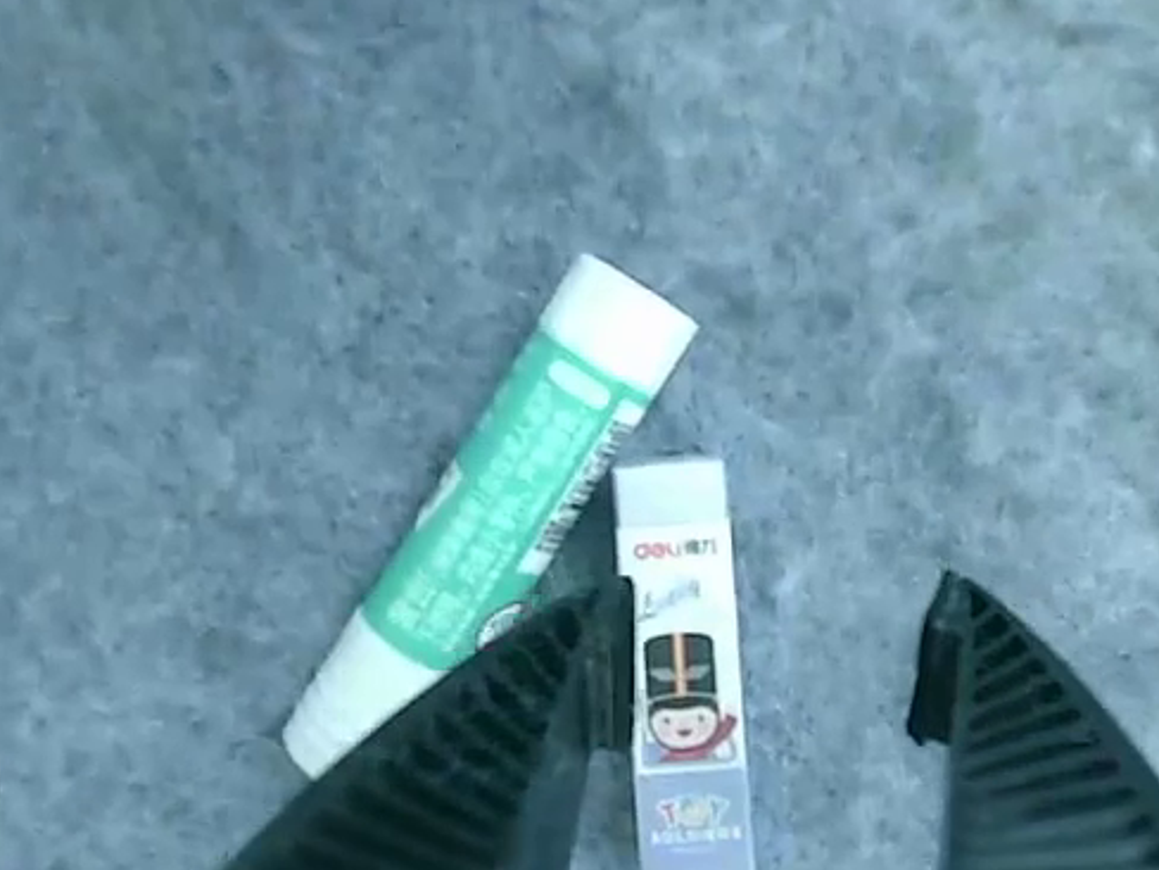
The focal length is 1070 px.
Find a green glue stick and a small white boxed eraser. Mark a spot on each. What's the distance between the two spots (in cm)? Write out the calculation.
Green glue stick: at (507, 512), depth ≈ 14.7 cm
Small white boxed eraser: at (685, 702), depth ≈ 14.2 cm
Gap across the image ≈ 3.5 cm
Depth gap = 14.7 − 14.2 = 0.5 cm
Straight-line distance = √(gap across the image² + depth gap²) = √(3.5² + 0.5²) = 3.5 cm
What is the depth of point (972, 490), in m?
0.159
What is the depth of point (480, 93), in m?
0.162
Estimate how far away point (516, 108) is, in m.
0.162
